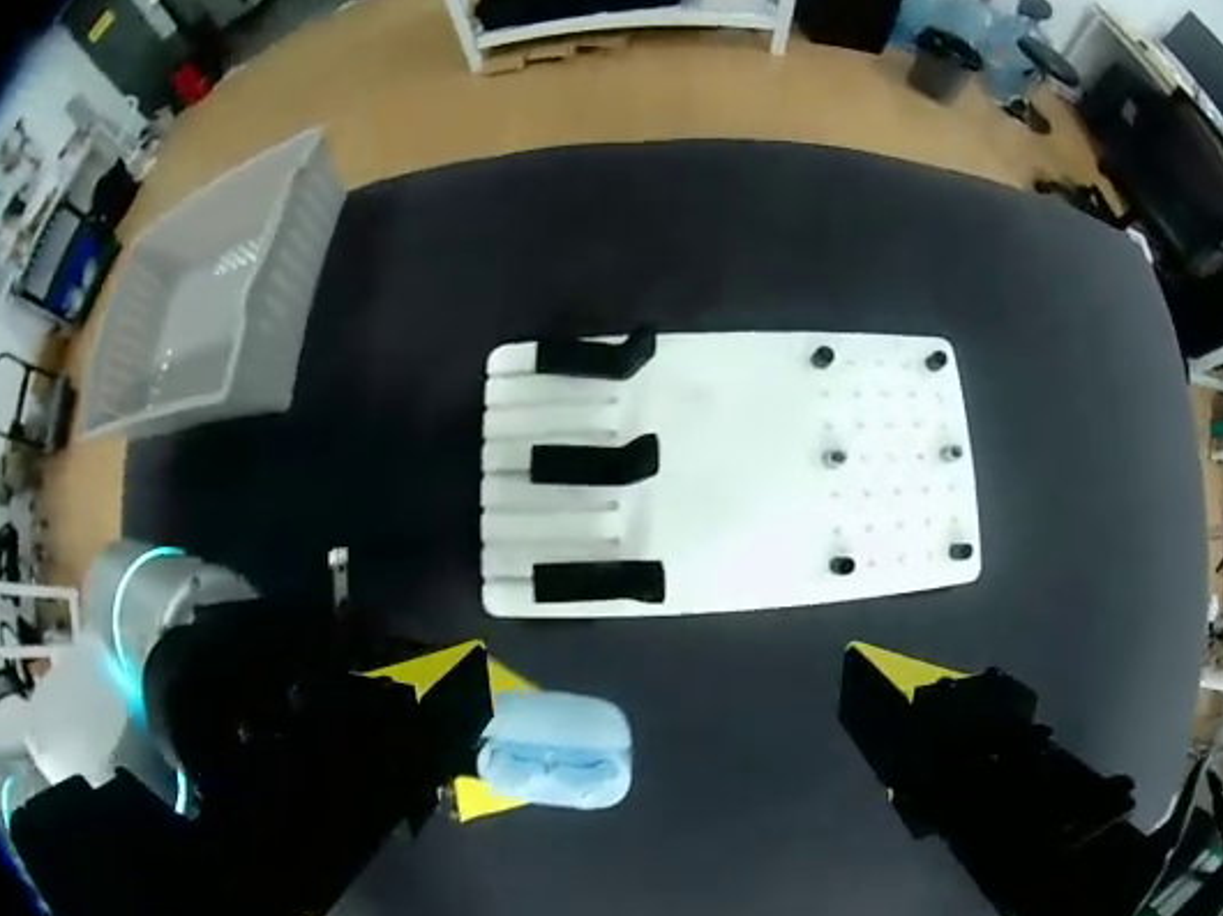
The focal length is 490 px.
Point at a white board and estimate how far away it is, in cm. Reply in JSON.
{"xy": [746, 513], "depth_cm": 26.4}
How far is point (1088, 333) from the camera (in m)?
0.299
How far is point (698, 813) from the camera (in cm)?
24.2
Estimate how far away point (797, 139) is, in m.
1.192
